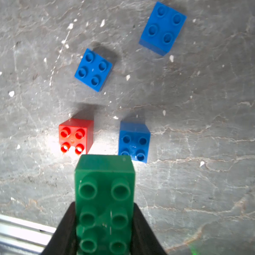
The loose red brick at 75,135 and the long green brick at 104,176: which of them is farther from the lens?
Looks like the loose red brick.
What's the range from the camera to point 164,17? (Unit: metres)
Around 0.143 metres.
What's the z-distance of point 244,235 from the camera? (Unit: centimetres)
It's 22.6 centimetres away.
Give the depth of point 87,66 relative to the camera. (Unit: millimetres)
149 millimetres.
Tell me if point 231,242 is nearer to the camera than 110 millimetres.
No.
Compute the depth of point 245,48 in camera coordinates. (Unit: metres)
0.170 metres or so.
